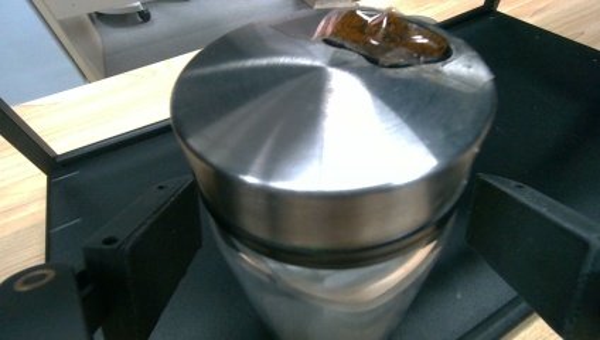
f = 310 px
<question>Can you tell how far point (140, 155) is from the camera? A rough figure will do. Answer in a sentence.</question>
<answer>The depth is 22 cm.</answer>
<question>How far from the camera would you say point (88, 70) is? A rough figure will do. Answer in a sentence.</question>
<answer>Its depth is about 138 cm.</answer>
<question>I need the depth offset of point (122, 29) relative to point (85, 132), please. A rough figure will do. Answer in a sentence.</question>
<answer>That's about 173 cm.</answer>
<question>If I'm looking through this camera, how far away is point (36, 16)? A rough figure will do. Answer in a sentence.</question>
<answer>I'd say 113 cm.</answer>
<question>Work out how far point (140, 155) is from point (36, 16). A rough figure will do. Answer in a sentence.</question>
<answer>It comes to 137 cm.</answer>
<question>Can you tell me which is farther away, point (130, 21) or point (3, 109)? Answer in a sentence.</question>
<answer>That's point (130, 21).</answer>
